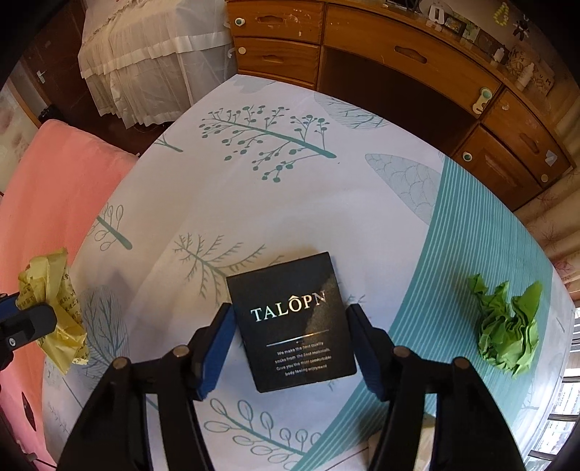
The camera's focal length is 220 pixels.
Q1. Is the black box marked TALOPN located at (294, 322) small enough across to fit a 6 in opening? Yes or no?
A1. yes

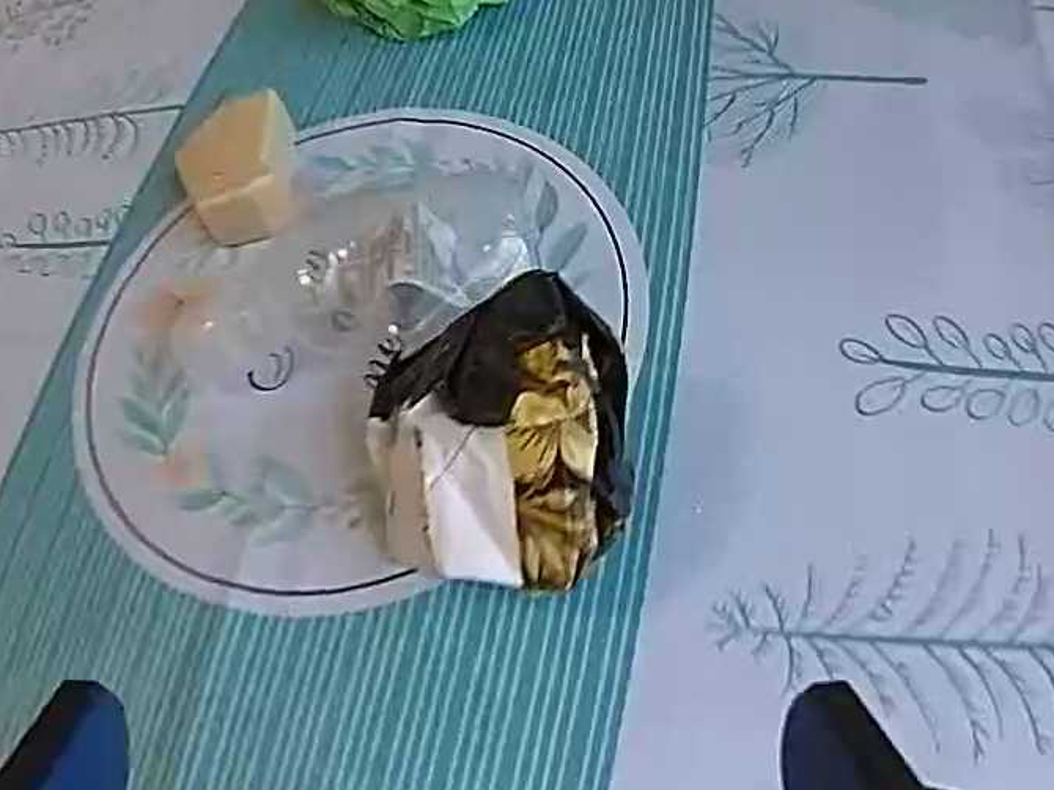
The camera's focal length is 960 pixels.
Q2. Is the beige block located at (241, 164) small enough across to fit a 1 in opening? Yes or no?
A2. no

